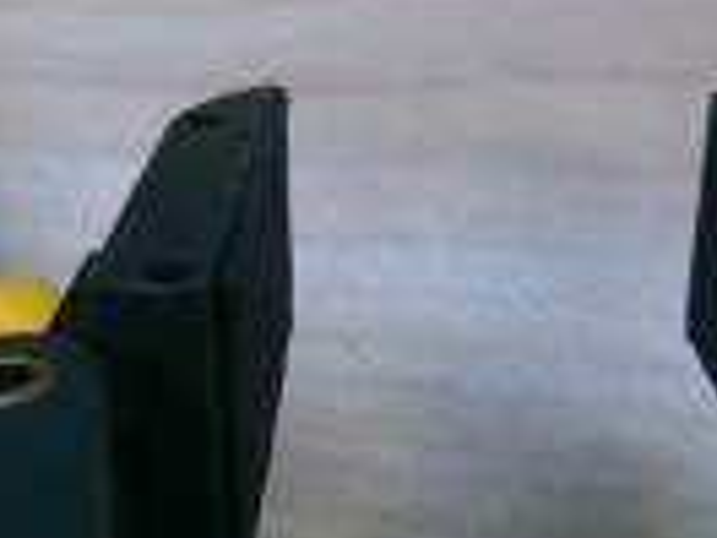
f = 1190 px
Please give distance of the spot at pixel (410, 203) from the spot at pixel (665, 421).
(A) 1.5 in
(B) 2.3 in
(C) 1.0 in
(A) 1.5 in
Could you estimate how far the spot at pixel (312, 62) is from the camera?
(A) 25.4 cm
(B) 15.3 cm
(B) 15.3 cm
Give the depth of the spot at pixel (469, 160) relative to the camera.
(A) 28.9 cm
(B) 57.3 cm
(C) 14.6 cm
(C) 14.6 cm
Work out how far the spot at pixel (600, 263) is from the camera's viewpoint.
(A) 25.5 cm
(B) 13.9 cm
(B) 13.9 cm
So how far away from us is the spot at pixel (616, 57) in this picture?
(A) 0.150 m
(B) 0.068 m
(A) 0.150 m
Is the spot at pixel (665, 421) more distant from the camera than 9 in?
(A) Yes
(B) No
(B) No
